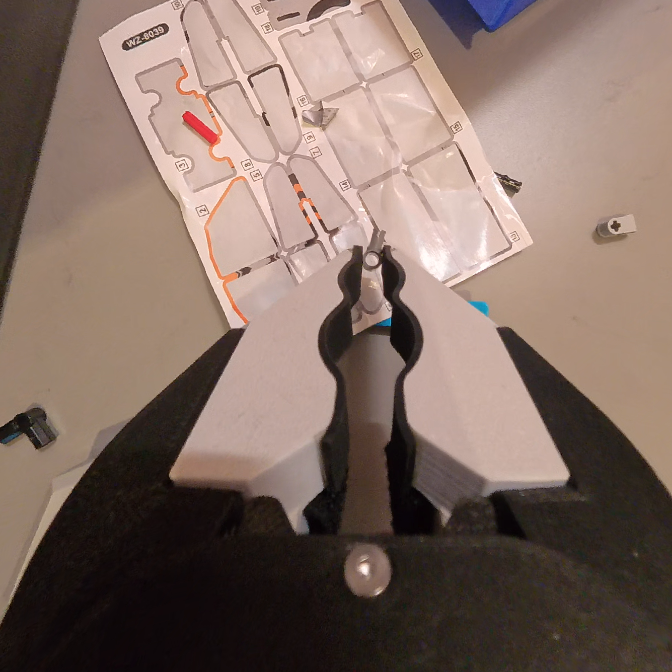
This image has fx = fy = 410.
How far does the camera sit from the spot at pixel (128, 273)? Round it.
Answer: The spot at pixel (128, 273) sits about 18 cm away.
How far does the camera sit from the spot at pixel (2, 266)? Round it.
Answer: The spot at pixel (2, 266) sits about 18 cm away.
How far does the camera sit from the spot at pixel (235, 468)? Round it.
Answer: The spot at pixel (235, 468) sits about 7 cm away.
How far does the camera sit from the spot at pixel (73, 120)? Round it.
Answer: The spot at pixel (73, 120) sits about 18 cm away.
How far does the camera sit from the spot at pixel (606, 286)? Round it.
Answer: The spot at pixel (606, 286) sits about 17 cm away.
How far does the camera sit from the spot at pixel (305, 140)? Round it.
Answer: The spot at pixel (305, 140) sits about 17 cm away.
